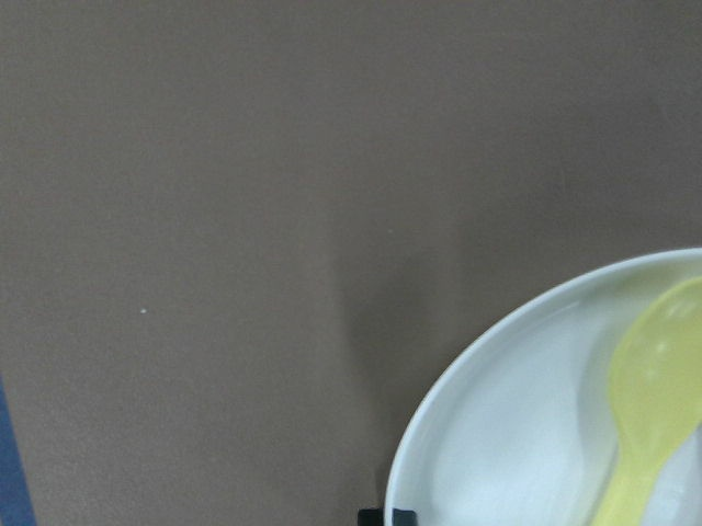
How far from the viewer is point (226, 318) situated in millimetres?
151

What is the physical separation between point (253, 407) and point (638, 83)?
15.0cm

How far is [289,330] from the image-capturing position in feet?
0.50

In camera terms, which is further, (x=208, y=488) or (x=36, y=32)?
(x=208, y=488)

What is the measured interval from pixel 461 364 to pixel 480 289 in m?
0.02

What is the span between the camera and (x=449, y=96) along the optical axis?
0.15 metres

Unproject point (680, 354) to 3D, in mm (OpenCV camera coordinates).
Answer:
(100, 27, 154)

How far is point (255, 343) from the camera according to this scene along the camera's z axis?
0.15 m

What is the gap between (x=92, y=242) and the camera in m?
0.14

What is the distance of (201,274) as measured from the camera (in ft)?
0.49

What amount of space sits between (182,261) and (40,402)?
60 millimetres

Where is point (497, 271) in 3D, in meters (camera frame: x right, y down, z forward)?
(0.044, 0.002, 0.155)

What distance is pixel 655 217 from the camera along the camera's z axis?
156 millimetres

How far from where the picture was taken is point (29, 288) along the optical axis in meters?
0.15

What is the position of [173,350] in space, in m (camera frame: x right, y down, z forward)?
(-0.053, 0.025, 0.151)

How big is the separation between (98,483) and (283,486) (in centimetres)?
5.6

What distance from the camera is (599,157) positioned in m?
0.15

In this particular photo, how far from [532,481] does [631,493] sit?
31 mm

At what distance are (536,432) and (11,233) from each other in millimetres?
167
